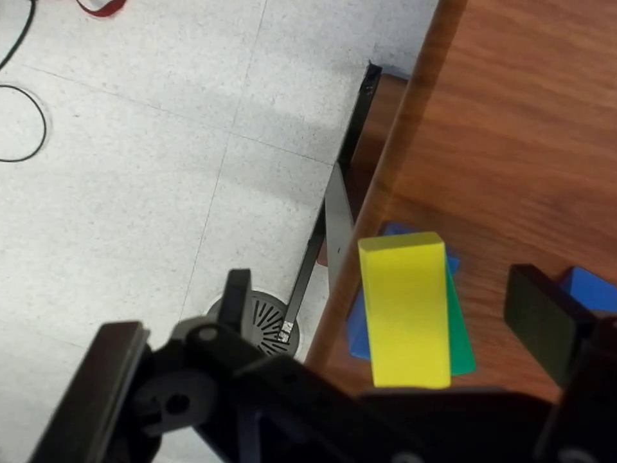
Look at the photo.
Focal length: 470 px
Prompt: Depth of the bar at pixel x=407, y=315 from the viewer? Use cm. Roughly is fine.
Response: Maybe 17 centimetres.

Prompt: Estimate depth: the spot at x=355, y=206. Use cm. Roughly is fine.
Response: The spot at x=355, y=206 sits about 56 centimetres away.

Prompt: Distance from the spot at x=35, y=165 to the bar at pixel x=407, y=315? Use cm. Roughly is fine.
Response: 103 centimetres or so.

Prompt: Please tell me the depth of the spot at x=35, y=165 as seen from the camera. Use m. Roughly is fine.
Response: It's about 0.98 metres away.

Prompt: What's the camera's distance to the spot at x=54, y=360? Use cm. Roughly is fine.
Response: It's roughly 111 centimetres from the lens.

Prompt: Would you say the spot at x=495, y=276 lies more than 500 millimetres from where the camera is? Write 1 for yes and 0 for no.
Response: 0

